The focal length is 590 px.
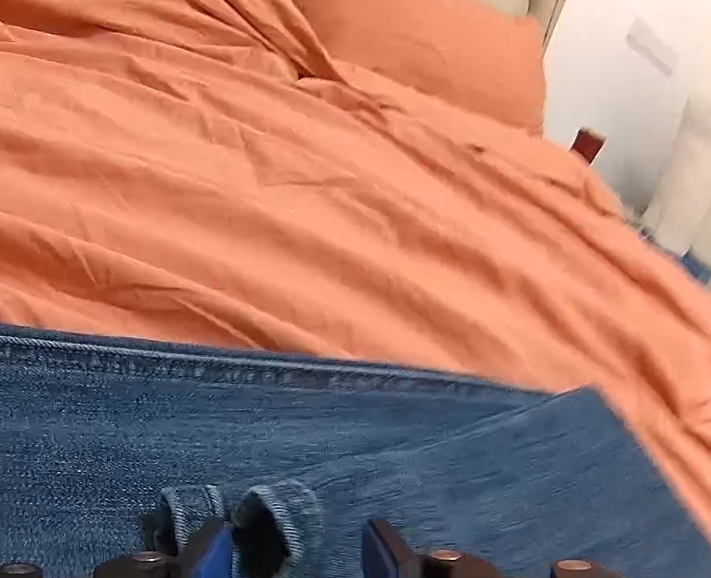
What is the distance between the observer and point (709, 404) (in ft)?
1.476

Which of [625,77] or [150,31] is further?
[625,77]

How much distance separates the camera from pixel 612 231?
0.897 metres

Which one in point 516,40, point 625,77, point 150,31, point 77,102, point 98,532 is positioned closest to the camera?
point 98,532

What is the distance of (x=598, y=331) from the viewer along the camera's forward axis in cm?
43.7

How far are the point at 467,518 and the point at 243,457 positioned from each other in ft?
0.297

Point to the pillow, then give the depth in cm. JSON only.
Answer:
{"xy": [408, 20], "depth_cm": 99.9}

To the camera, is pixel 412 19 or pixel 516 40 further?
pixel 516 40

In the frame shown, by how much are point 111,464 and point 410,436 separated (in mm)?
126

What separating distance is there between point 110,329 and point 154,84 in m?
0.379

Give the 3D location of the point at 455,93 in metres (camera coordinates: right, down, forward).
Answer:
(0.188, -0.369, 1.055)

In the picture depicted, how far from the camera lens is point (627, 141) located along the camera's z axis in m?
1.931

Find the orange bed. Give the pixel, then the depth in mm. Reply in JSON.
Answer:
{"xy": [139, 178], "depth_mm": 337}

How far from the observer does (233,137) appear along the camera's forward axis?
17.95 inches

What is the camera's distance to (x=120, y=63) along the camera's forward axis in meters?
0.534

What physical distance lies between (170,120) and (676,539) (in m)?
0.462

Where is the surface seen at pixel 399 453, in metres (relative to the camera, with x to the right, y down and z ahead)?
(0.018, 0.065, 0.227)

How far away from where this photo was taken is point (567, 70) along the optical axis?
163.3 cm

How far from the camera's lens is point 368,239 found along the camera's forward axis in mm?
411
